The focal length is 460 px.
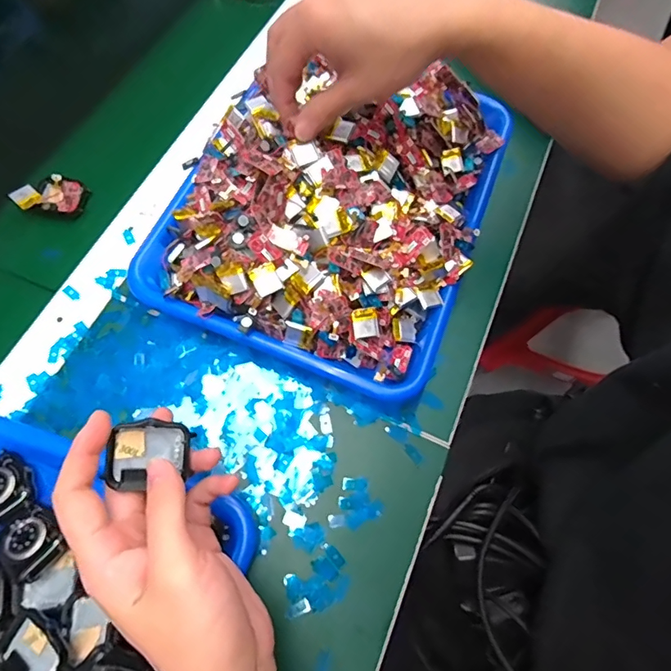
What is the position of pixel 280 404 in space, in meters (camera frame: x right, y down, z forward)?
(-0.043, 0.054, 0.359)

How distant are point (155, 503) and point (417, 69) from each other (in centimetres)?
29.4

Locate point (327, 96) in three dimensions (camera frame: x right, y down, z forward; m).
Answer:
(-0.005, -0.161, 0.309)

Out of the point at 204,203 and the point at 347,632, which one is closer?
the point at 347,632

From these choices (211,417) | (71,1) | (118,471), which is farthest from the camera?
(71,1)

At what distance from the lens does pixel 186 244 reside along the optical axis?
381mm

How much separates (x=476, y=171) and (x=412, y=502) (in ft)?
0.982

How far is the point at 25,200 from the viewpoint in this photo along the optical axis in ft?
1.292

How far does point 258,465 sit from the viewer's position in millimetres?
340

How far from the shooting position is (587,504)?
331 mm

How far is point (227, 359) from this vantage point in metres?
0.366

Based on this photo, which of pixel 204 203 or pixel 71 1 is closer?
pixel 204 203

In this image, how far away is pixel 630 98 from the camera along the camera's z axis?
0.321 metres

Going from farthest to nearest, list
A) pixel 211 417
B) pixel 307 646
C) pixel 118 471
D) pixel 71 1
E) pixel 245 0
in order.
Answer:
pixel 71 1
pixel 245 0
pixel 211 417
pixel 307 646
pixel 118 471

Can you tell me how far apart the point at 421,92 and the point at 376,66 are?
0.175 meters

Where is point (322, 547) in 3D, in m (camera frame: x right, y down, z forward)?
(-0.009, 0.150, 0.324)

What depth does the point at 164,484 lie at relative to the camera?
233 mm

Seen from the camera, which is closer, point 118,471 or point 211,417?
point 118,471

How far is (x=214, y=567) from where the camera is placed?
0.215 meters

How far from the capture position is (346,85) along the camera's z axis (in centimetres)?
30.0

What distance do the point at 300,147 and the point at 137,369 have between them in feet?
0.697

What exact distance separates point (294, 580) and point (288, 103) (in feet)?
1.110

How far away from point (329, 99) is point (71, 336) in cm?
26.7
